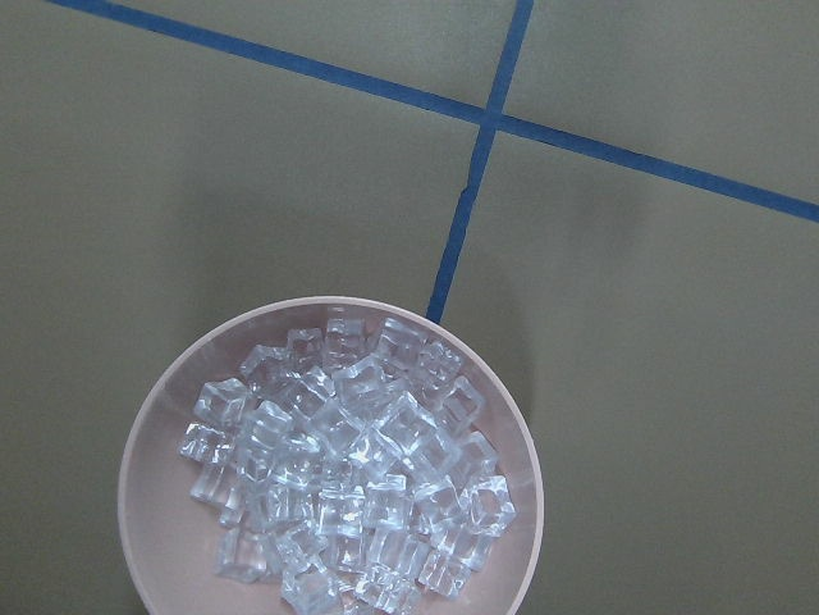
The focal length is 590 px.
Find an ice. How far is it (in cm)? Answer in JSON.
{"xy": [223, 400], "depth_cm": 32.4}
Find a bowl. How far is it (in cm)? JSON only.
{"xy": [169, 532], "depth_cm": 31.3}
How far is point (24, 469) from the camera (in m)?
0.379
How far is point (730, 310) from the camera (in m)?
0.370
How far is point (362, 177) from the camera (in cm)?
36.8
